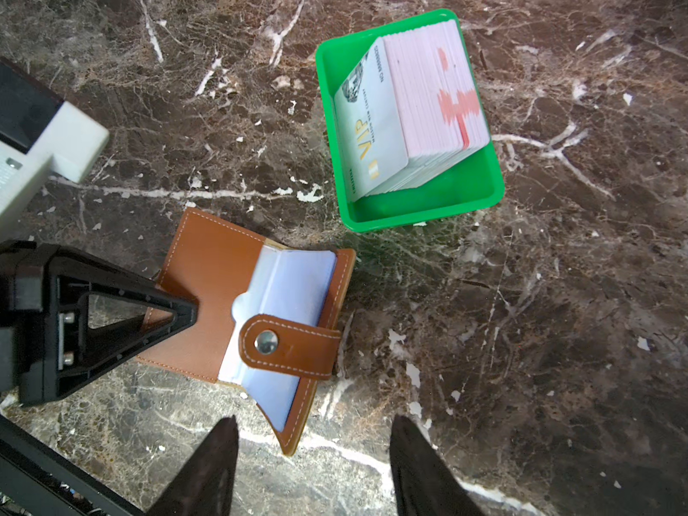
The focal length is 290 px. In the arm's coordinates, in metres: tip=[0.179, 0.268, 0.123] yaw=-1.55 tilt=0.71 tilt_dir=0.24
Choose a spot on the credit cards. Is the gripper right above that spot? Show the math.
Credit cards: at (416, 117)
Spot straight below the gripper: (338, 382)
Error right in the picture ~ 0.057 m
Error up in the picture ~ 0.153 m
Picture right, in the arm's axes = (cos(yaw), sin(yaw)) = (cos(-1.55), sin(-1.55)) = (0.021, -1.000)
Picture up, in the arm's axes = (-sin(yaw), cos(yaw)) = (1.000, 0.021)
Move = error right * picture right + error up * picture up = 0.057 * (0.021, -1.000) + 0.153 * (1.000, 0.021) = (0.154, -0.054) m
New position = tip + move = (0.179, 0.268) + (0.154, -0.054) = (0.333, 0.214) m
Distance to move = sqrt(0.154**2 + (-0.054)**2) = 0.163 m
Lined up (within 0.02 m)? 0.163 >= 0.02, so no
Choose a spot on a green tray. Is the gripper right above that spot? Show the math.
Green tray: at (421, 213)
Spot straight below the gripper: (338, 382)
Error right in the picture ~ 0.055 m
Error up in the picture ~ 0.095 m
Picture right, in the arm's axes = (cos(yaw), sin(yaw)) = (cos(-1.55), sin(-1.55)) = (0.021, -1.000)
Picture up, in the arm's axes = (-sin(yaw), cos(yaw)) = (1.000, 0.021)
Move = error right * picture right + error up * picture up = 0.055 * (0.021, -1.000) + 0.095 * (1.000, 0.021) = (0.096, -0.053) m
New position = tip + move = (0.179, 0.268) + (0.096, -0.053) = (0.275, 0.215) m
Distance to move = sqrt(0.096**2 + (-0.053)**2) = 0.110 m
Lined up (within 0.02 m)? 0.110 >= 0.02, so no
